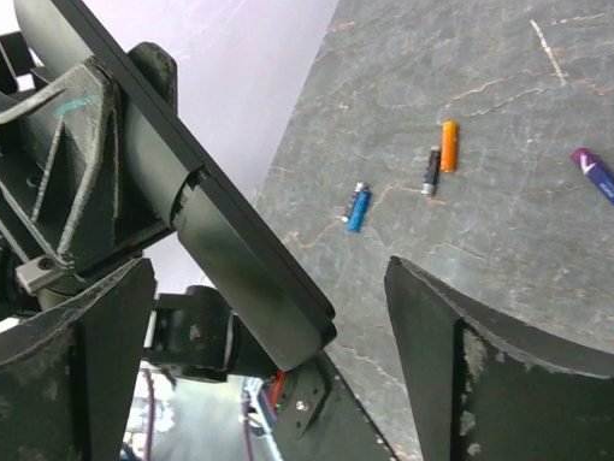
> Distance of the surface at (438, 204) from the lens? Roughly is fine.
It's 39 cm away.
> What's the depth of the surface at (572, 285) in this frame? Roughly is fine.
Depth: 29 cm.
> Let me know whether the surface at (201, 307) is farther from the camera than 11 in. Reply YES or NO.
YES
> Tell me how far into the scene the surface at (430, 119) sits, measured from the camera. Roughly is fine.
Roughly 42 cm from the viewpoint.
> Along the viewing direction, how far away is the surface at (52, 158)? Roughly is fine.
About 16 cm.
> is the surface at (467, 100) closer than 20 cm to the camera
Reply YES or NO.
NO
